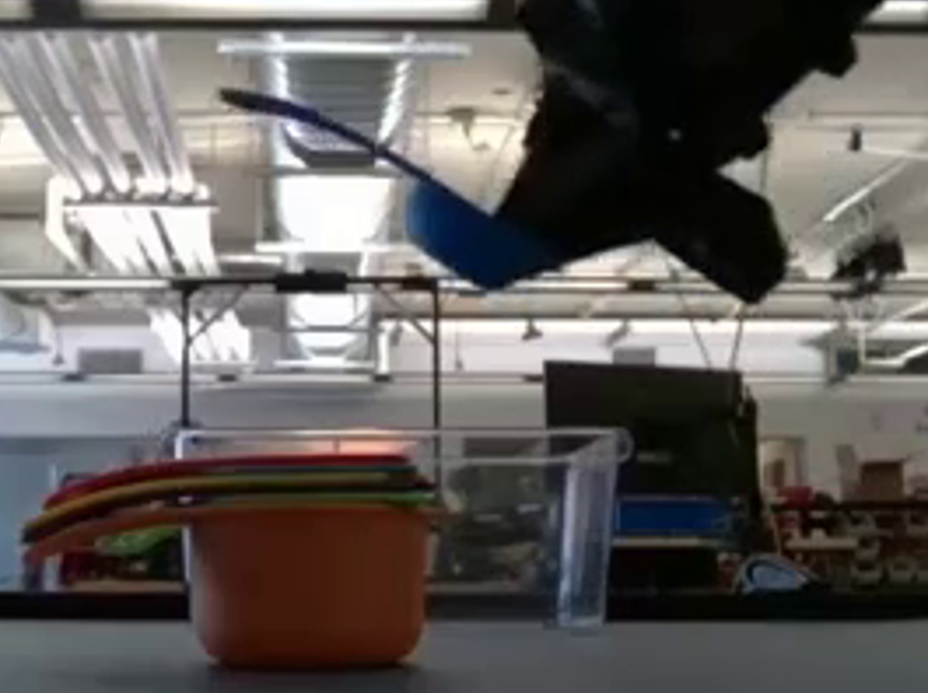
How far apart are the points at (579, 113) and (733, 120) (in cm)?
5.2
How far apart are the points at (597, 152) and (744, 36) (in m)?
0.056
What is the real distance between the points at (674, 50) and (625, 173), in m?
0.040
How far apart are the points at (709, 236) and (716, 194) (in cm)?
3.2
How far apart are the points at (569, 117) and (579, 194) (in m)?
0.033
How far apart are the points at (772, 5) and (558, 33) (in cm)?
9.1
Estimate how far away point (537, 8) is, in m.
0.436
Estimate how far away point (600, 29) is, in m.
0.377
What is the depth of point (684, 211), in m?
0.397
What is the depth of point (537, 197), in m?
0.390
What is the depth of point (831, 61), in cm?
39.4
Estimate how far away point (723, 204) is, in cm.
42.3
